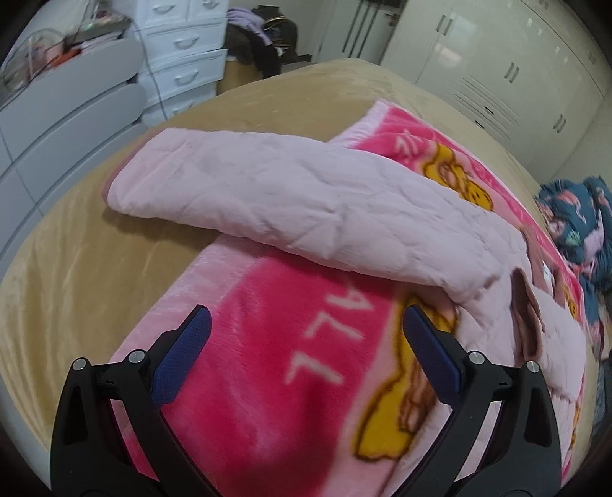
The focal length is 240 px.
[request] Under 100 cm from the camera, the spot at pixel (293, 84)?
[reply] yep
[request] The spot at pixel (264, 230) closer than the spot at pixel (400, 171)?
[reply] yep
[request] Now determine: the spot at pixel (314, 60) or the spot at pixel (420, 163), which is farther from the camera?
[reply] spot at pixel (314, 60)
